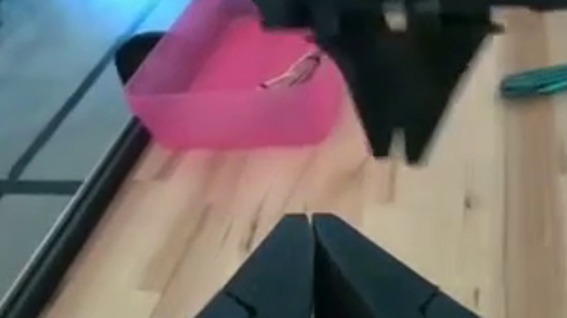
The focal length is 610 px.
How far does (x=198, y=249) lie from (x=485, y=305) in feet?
0.69

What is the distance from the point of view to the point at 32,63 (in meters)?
3.00

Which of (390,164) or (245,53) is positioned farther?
(245,53)

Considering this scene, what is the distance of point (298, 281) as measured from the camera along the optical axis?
7.9 cm

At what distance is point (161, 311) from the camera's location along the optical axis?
16.99 inches

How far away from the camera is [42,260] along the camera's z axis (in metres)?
0.48

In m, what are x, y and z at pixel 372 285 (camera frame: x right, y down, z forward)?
(0.011, 0.016, 0.078)

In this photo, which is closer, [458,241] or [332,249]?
[332,249]

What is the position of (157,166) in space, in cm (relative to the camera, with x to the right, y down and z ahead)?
(-11.8, 0.7, 56.5)

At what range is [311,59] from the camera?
613 millimetres

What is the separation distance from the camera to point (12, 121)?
2554 millimetres

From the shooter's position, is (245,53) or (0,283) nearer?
(245,53)

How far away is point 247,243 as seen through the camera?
1.506ft

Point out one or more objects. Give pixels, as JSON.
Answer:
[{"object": "pink bin", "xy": [236, 87]}]

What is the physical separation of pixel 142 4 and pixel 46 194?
1485mm

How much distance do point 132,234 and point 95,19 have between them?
2.95 meters

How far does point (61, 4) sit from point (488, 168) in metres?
3.54

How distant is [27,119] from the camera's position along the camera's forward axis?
2532mm
